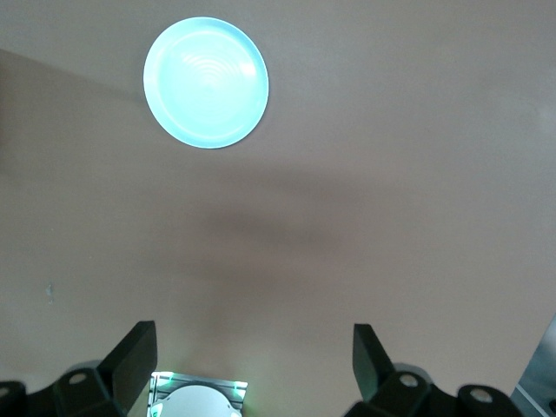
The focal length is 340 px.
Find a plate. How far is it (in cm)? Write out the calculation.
Location: (205, 76)
Endpoints: (205, 17), (205, 148)
Apparent span = 148 − 17 = 131 px
Real span ≈ 18.7 cm
Depth = focal length × real span / apparent span = 340 × 18.7 / 131 = 48.5 cm
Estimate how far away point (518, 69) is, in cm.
52.6
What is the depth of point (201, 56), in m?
0.50
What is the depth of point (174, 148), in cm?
54.3
